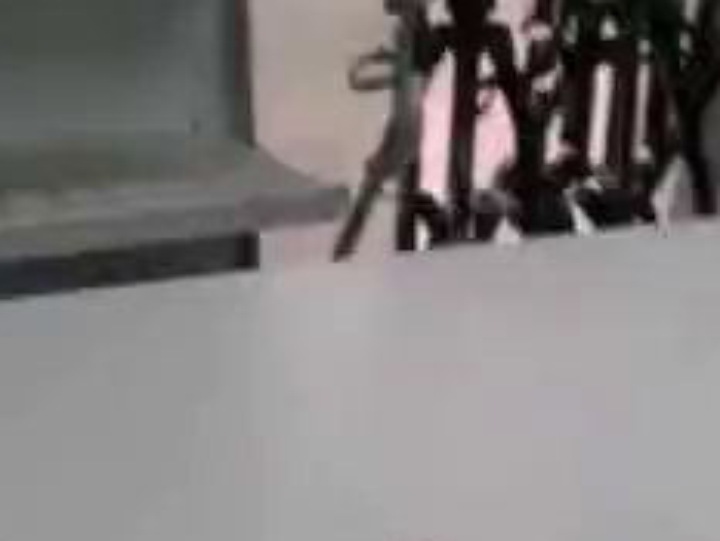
<question>How far back from the lens is pixel (329, 85)?</question>
<answer>about 1513 mm</answer>
<question>Compare the depth of pixel (690, 527) and pixel (285, 196). Which is farther?</question>
<answer>pixel (285, 196)</answer>
<question>Looking at this photo, is pixel (393, 428) farther from the camera than pixel (183, 517)? Answer yes or no.</question>
<answer>yes</answer>
<question>Tell me how much more distant pixel (44, 403) is than pixel (149, 483).</question>
<answer>about 66 mm</answer>
<question>Pixel (285, 196) is how far from pixel (44, 403)?</question>
<answer>about 682 mm</answer>
